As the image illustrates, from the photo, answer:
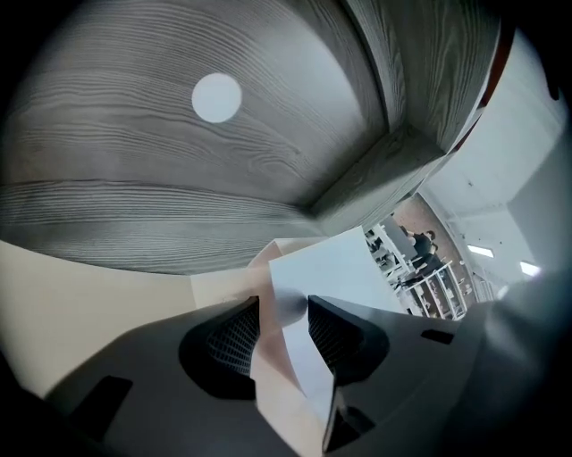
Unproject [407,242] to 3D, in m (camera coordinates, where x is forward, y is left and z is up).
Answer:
(1.743, -2.006, -0.204)

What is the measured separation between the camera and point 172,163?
0.11 m

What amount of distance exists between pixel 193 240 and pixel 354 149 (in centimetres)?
32.3

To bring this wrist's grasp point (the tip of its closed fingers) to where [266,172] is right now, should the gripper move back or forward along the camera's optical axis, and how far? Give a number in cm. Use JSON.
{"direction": "forward", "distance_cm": 8.9}

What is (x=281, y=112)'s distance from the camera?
5.08 inches

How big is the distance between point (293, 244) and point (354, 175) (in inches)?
10.79

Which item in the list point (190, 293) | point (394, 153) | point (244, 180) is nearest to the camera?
point (190, 293)

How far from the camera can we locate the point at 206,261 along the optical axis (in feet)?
0.37

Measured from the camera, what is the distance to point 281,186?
0.793 ft

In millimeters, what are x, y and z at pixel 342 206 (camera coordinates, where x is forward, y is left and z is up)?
(309, -140, 56)

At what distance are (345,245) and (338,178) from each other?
0.762ft

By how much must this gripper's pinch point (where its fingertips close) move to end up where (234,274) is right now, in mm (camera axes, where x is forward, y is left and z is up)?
(14, 57, 10)

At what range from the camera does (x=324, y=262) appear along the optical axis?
119mm

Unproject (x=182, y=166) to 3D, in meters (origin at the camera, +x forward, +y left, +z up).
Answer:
(0.124, 0.116, 0.072)

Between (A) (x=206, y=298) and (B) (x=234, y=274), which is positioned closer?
(A) (x=206, y=298)

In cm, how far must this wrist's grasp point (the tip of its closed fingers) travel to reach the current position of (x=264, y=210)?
15.9

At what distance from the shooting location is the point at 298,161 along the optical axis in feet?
0.69

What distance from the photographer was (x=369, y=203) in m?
0.27

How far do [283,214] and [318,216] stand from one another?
0.412 feet

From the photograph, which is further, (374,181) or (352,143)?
(374,181)

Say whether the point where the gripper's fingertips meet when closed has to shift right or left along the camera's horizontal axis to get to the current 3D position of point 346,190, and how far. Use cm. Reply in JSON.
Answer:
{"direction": "right", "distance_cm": 14.0}

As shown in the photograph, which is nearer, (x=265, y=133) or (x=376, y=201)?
(x=265, y=133)

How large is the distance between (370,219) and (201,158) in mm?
322

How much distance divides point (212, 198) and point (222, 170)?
0.04 metres

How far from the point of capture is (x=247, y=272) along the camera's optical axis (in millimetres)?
132

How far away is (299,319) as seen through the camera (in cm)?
9.6

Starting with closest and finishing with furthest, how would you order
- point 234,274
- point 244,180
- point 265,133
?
point 234,274
point 265,133
point 244,180
